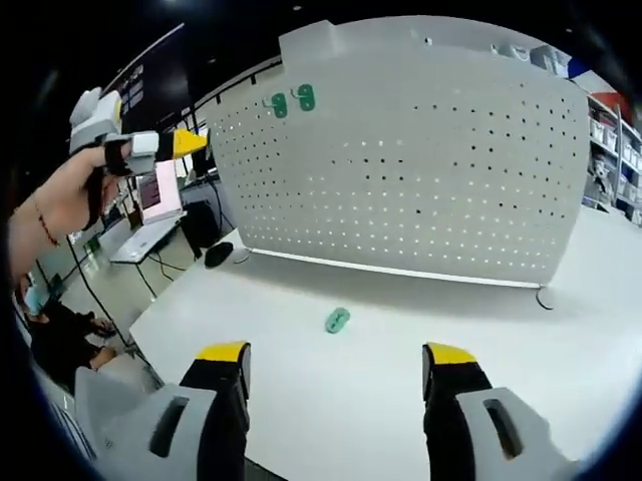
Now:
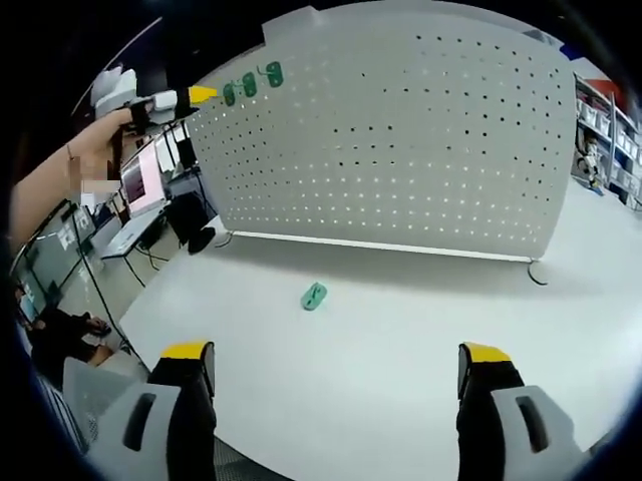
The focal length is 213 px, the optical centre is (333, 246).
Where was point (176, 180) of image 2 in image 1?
[188, 188]
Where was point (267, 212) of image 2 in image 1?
[289, 234]
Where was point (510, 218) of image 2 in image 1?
[520, 248]
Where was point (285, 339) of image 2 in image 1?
[307, 358]
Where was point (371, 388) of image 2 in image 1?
[389, 405]
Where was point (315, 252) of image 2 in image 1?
[335, 274]
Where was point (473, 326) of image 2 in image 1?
[483, 349]
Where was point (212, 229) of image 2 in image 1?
[229, 245]
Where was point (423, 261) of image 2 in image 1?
[438, 287]
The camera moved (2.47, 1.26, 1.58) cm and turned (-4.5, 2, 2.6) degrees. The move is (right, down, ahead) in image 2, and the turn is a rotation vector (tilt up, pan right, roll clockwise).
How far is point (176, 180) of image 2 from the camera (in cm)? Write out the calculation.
Match in image 1: (188, 188)
Lens distortion: too large to triangulate
Estimated depth ≈ 222.4 cm
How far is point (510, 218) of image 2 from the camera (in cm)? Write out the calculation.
Match in image 1: (520, 248)
Lens distortion: too large to triangulate
Estimated depth ≈ 24.2 cm
